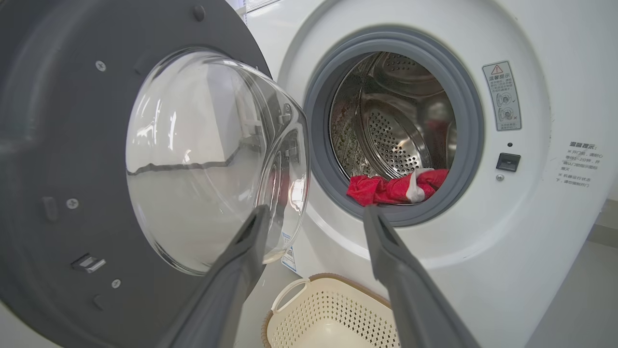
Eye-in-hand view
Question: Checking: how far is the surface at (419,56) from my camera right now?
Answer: About 31.7 cm

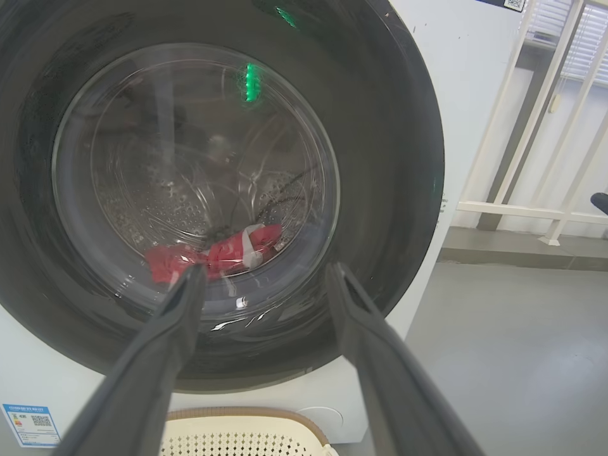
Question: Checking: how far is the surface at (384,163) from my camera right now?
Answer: About 31.1 cm

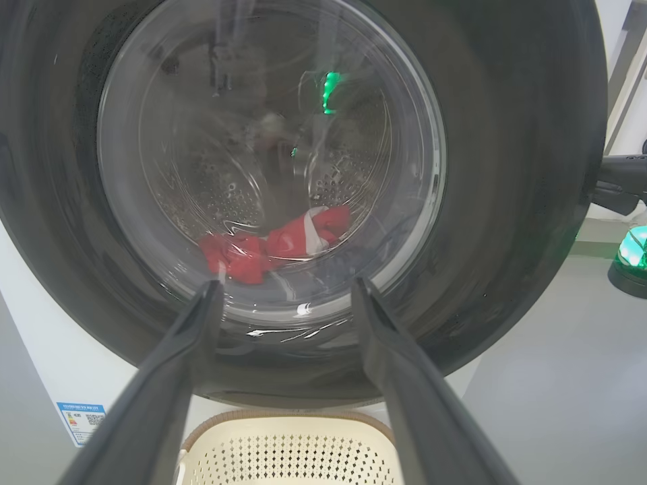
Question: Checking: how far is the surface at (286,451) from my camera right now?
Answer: About 47.4 cm

